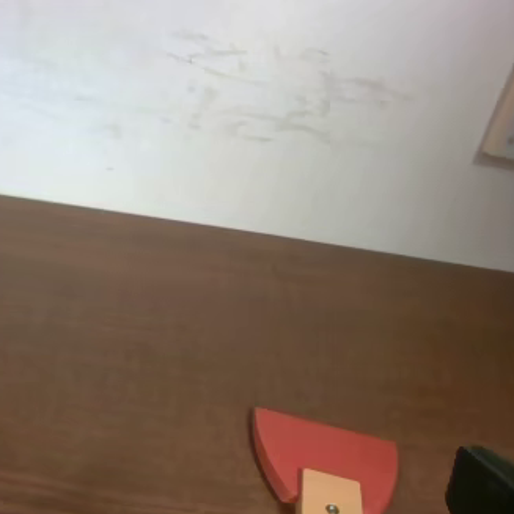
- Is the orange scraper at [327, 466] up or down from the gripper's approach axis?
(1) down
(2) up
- (1) down
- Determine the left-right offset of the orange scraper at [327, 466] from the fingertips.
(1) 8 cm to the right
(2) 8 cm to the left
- (1) 8 cm to the right
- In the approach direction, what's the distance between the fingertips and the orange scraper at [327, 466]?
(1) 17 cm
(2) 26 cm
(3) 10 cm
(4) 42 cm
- (1) 17 cm
